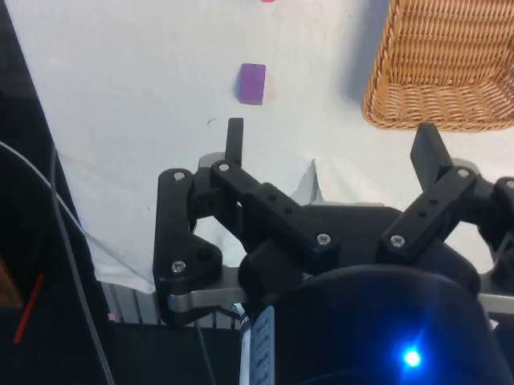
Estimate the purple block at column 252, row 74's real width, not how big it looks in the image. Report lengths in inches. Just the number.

1.1

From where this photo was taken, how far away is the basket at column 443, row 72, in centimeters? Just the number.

56.7

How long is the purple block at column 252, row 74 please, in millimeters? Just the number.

46

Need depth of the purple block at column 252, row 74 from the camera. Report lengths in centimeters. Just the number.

58.6

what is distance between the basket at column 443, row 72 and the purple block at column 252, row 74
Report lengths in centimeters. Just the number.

22.1

